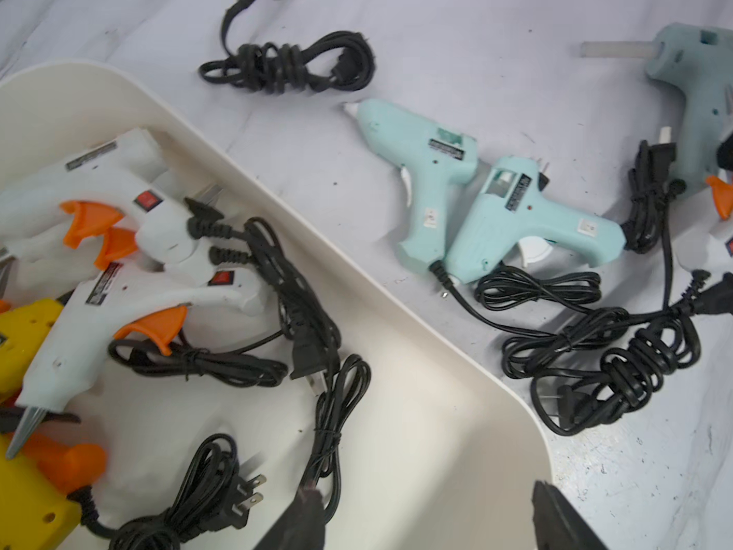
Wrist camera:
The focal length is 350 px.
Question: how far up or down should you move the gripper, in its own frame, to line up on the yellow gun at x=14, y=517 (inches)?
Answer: 3 down

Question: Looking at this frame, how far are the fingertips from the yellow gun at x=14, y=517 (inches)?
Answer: 8

